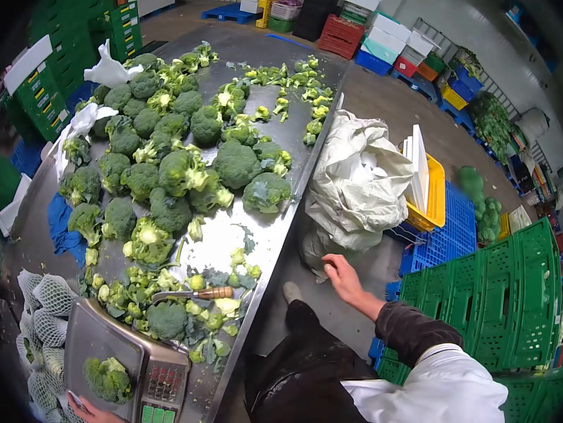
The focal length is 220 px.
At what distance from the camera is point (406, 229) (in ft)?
4.220

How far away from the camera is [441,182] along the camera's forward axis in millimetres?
1326

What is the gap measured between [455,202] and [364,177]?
1.615 meters

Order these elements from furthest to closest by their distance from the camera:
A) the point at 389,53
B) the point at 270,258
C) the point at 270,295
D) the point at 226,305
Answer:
the point at 389,53, the point at 270,295, the point at 270,258, the point at 226,305

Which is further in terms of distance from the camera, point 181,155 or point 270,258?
point 270,258

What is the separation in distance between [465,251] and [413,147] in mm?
1330

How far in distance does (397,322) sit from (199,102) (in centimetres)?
83.4

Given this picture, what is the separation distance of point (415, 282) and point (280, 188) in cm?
118.3

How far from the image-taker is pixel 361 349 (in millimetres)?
1195

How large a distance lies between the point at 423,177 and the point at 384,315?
5.175 ft

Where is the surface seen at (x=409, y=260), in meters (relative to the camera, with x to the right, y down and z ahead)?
(1.008, 0.389, 1.467)

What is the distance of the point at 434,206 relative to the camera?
1.311 metres

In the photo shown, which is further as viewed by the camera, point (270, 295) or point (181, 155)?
point (270, 295)

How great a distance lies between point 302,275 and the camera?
4.493ft

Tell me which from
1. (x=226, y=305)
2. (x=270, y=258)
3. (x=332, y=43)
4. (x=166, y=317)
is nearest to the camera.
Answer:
(x=166, y=317)

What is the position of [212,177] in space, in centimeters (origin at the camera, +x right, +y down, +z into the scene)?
(-17.2, -8.4, 51.8)

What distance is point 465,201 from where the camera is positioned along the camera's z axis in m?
1.808

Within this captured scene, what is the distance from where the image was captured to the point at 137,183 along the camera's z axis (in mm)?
461

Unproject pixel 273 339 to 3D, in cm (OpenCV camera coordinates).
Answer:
(-6.0, 78.3, 116.5)

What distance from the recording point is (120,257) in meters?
0.476

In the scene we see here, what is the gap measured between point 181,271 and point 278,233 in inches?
11.15

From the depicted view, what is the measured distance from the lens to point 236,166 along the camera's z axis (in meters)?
0.525
